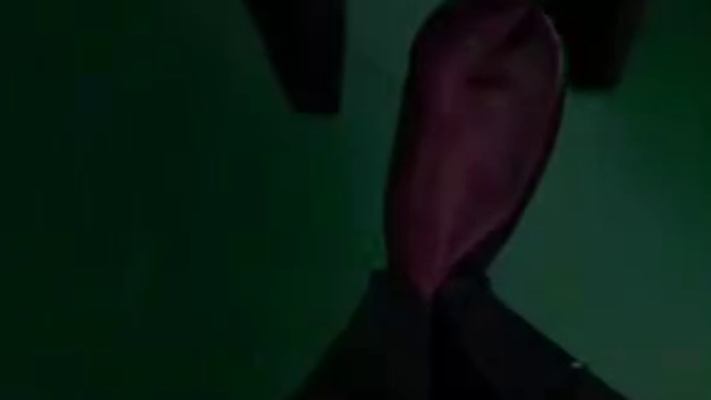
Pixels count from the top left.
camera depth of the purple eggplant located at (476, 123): 4.2 inches.
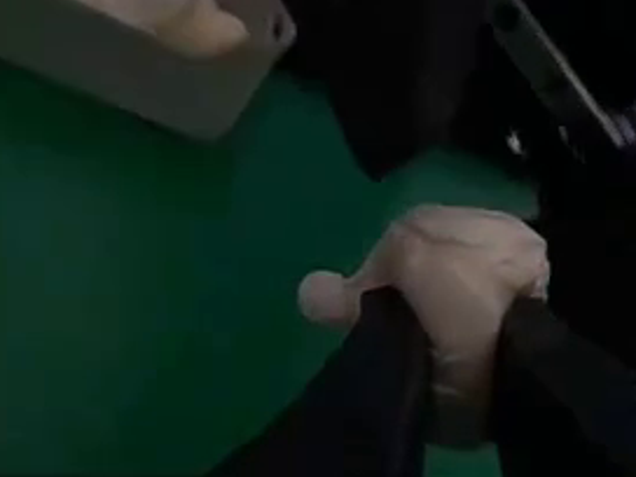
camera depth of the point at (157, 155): 16.8 inches.
